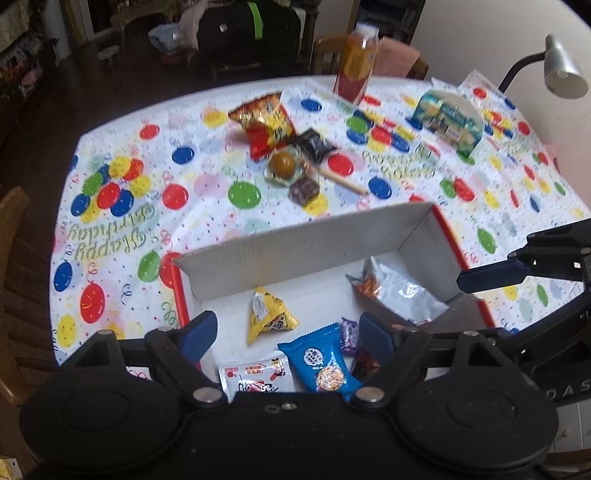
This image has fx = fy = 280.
[INFO] depth order point [354, 199] vs point [261, 375] - farther: point [354, 199]
[INFO] point [436, 273] depth: 11.6 in
[INFO] nearest to cam (point [253, 37]|point [325, 154]): point [325, 154]
[INFO] point [61, 240] depth: 12.4 in
[INFO] camera-to-point [162, 238] distance: 13.3 in
